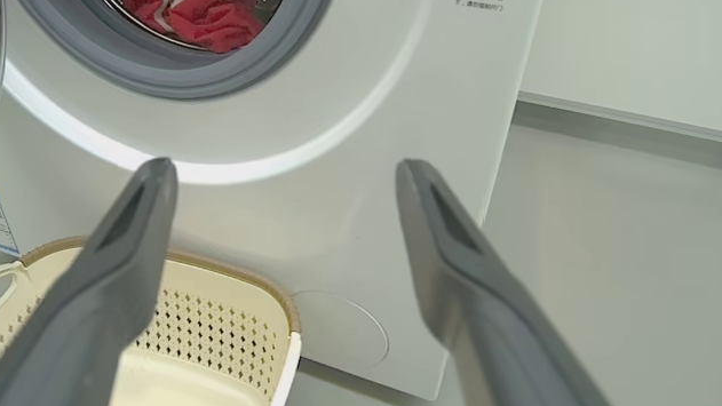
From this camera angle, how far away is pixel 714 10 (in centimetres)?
83.1

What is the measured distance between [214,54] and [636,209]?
2.228 ft

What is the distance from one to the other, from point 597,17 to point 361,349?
0.635m

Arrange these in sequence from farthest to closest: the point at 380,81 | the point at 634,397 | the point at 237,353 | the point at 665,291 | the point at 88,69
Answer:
the point at 665,291 → the point at 634,397 → the point at 237,353 → the point at 88,69 → the point at 380,81

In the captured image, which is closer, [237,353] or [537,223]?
[237,353]

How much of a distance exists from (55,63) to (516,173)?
2.267 ft

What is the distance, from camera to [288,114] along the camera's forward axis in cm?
42.2

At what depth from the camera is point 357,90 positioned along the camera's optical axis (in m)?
0.394

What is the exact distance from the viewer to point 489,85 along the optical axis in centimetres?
35.6

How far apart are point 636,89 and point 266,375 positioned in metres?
0.727

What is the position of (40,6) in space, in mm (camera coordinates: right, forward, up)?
(-264, 417, 161)

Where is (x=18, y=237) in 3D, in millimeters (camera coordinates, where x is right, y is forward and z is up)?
(-380, 591, -42)

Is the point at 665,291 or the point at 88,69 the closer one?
the point at 88,69

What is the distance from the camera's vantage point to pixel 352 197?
436 millimetres

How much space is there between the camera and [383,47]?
0.371 metres

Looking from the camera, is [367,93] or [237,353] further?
[237,353]

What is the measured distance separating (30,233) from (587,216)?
0.727m

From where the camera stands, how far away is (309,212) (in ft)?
1.494

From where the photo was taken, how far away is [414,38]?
1.153 ft

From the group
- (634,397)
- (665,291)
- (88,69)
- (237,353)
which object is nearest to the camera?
(88,69)

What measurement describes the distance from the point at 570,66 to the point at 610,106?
0.093m

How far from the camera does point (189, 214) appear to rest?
49.1cm

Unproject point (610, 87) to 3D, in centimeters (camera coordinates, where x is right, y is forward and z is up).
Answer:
(38.7, 94.4, 18.5)
